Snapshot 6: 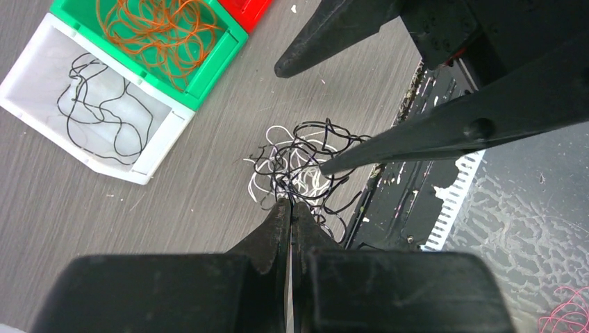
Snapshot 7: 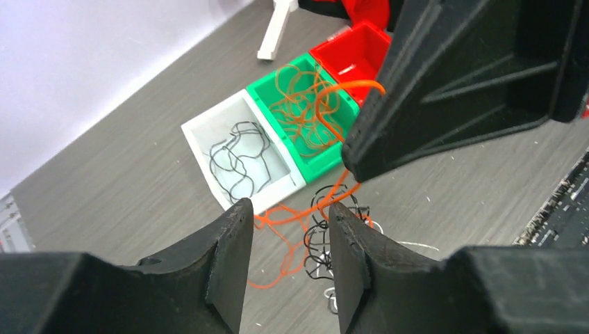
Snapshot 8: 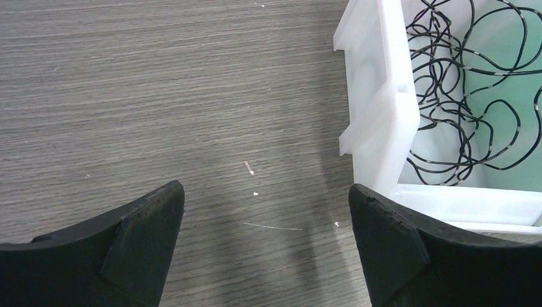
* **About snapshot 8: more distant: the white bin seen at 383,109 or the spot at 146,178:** The spot at 146,178.
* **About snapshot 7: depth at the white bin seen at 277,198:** 17.5 in.
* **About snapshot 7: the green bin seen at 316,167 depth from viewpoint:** 17.6 in.
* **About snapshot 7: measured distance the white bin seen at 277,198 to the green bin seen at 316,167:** 2.9 in.
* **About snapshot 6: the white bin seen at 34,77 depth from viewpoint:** 13.9 in.
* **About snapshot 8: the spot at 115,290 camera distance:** 3.3 in.
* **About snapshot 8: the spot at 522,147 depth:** 6.5 in.
